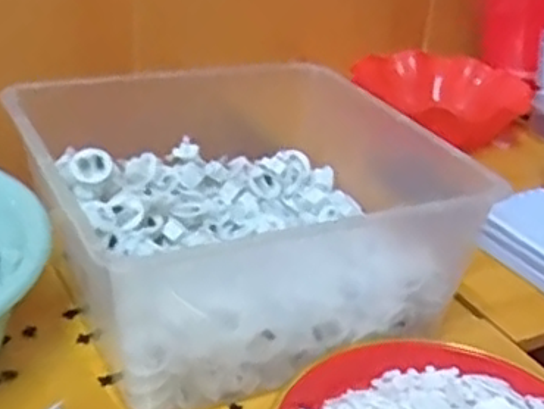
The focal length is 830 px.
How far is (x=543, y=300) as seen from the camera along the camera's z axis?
0.730 metres

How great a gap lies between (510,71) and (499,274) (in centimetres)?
40.0

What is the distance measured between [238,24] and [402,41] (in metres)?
0.242

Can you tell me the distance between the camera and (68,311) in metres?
0.649

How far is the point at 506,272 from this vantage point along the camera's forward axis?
2.465 ft

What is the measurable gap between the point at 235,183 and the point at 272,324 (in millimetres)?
181

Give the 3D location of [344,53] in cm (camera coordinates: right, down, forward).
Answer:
(9.3, -19.2, 105.8)

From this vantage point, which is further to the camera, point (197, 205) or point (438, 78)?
point (438, 78)

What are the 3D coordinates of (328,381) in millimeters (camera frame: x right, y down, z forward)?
(40, 126, 587)

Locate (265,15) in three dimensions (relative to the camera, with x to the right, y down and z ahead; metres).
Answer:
(-0.007, -0.223, 0.987)

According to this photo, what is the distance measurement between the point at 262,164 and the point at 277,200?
0.133 feet

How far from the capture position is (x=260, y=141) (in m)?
0.979

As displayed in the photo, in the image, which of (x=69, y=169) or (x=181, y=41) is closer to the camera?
(x=69, y=169)

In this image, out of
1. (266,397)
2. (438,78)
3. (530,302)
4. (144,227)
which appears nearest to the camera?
(266,397)

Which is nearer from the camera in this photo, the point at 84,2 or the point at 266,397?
the point at 266,397

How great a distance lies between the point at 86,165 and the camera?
0.680 metres

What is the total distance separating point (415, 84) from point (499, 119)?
0.561 feet

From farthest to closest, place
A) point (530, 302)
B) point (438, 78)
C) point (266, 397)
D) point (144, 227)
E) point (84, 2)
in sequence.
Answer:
point (438, 78) → point (84, 2) → point (530, 302) → point (144, 227) → point (266, 397)

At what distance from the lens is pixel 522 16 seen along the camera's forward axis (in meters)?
1.042

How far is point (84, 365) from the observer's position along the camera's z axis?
596mm

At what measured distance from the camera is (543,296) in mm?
730

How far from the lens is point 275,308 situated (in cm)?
59.3

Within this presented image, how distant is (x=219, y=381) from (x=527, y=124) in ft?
2.101
